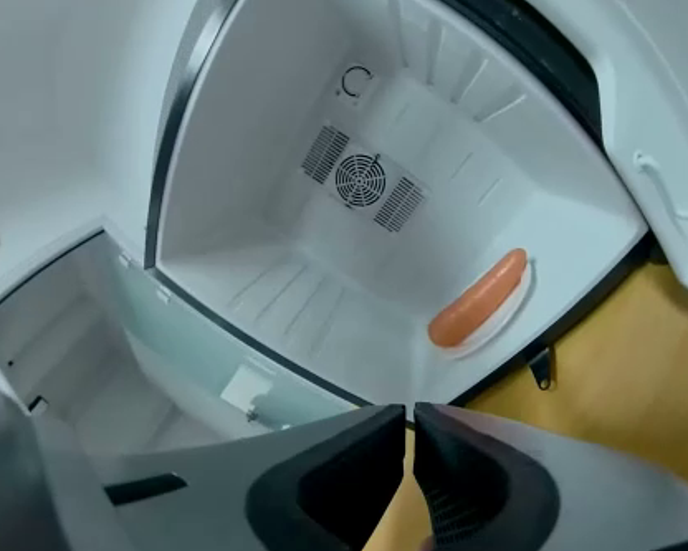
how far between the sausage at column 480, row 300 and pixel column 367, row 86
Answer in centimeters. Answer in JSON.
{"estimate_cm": 34.8}
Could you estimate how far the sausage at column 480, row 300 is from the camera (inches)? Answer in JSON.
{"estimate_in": 10.8}
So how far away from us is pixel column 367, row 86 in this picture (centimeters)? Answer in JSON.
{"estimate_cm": 32.6}
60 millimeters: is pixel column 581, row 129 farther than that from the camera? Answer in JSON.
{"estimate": true}
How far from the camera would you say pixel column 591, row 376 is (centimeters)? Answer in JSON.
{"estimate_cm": 15.6}
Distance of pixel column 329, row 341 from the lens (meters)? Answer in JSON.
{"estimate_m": 0.353}
